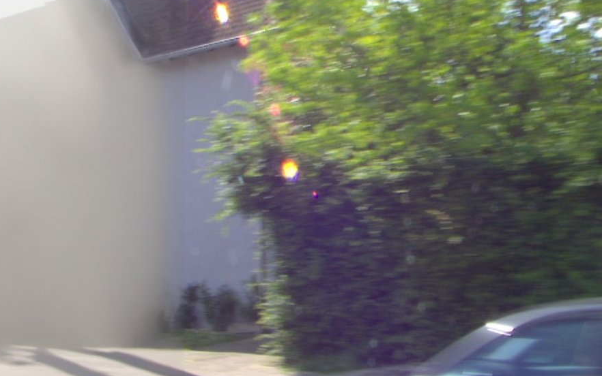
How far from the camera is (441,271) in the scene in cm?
948

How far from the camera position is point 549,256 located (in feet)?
28.1

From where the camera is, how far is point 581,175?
27.1 ft

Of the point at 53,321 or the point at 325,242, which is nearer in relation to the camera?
the point at 325,242

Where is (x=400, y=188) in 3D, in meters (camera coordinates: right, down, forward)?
(1.54, 0.01, 10.30)

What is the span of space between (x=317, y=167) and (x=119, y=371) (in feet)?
15.1

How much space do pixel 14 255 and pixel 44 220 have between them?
2.12m

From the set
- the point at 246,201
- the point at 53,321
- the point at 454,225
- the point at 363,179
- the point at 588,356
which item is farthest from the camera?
the point at 53,321

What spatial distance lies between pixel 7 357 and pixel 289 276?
5634 mm

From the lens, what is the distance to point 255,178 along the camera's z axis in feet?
38.3

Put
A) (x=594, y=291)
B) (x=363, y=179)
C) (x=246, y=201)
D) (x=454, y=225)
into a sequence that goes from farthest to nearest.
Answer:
(x=246, y=201) → (x=363, y=179) → (x=454, y=225) → (x=594, y=291)

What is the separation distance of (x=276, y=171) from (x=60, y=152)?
11901mm

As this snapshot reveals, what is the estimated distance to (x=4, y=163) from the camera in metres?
22.9

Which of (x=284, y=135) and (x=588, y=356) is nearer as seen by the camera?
(x=588, y=356)

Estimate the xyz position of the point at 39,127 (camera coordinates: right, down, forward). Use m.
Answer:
(-7.91, -1.69, 21.54)

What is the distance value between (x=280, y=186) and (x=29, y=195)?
12940mm

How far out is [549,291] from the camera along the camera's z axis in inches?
328

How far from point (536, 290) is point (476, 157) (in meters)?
2.15

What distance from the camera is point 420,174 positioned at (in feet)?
32.9

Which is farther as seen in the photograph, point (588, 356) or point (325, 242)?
point (325, 242)

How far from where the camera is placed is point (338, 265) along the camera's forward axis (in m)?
10.5

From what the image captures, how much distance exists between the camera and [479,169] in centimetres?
921

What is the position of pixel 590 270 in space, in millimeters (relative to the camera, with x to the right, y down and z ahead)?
(3837, 1030, 8540)
